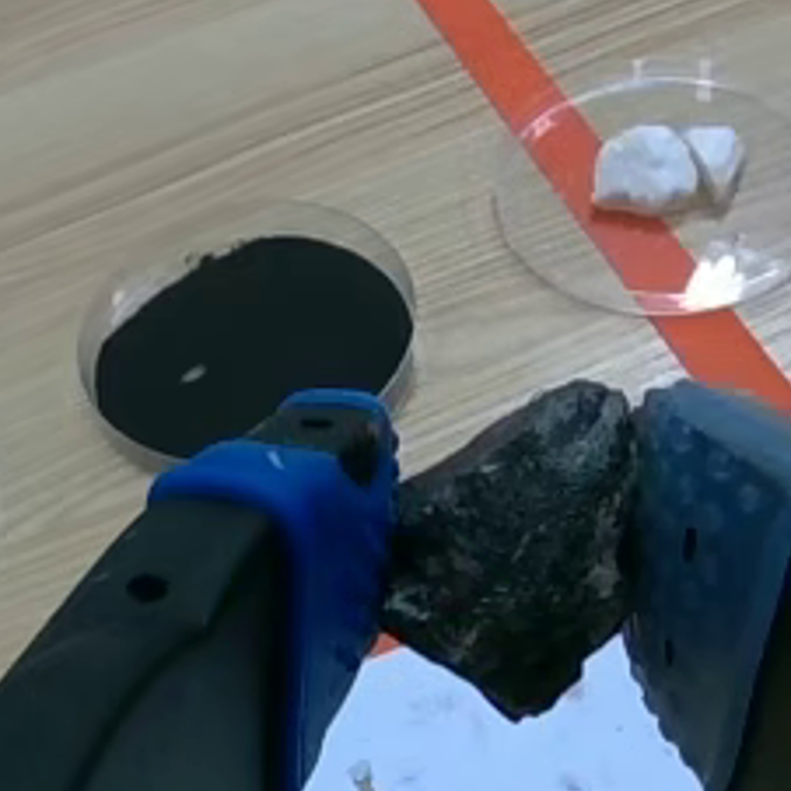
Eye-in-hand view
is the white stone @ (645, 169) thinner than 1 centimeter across Nope
